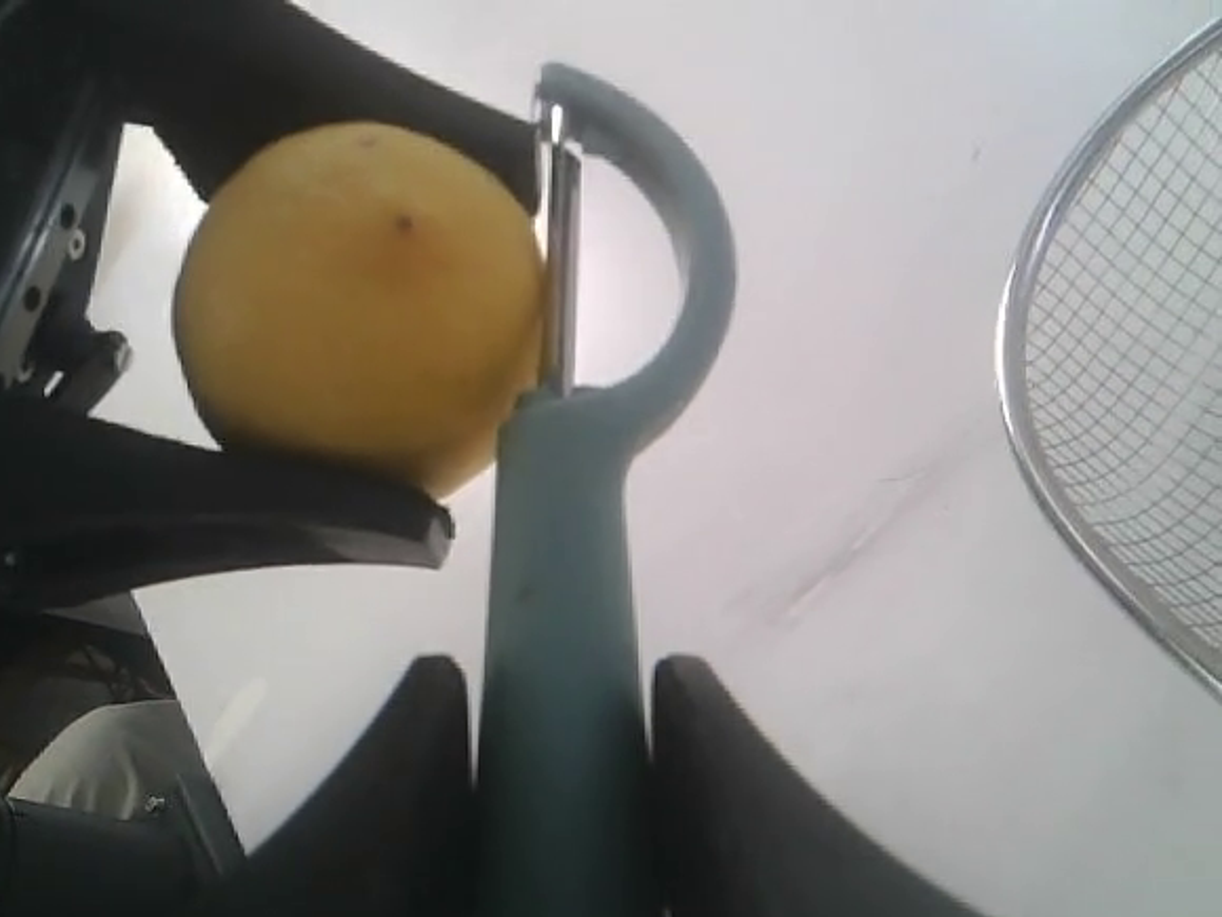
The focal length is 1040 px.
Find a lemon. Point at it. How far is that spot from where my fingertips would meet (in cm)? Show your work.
Where the fingertips would meet: at (559, 752), depth ≈ 12.0 cm
Lemon: at (359, 296), depth ≈ 13.9 cm
Ahead = object depth − fingertip depth = 13.9 − 12.0 = 1.9 cm
Right of the fingertips ≈ -2.7 cm
Down from the fingertips ≈ -5.6 cm
Total distance = √(ahead² + right² + down²) = √(1.9² + (-2.7)² + (-5.6)²) = 6.5 cm
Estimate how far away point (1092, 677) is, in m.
0.277
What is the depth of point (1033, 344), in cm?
27.6
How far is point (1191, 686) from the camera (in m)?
0.262
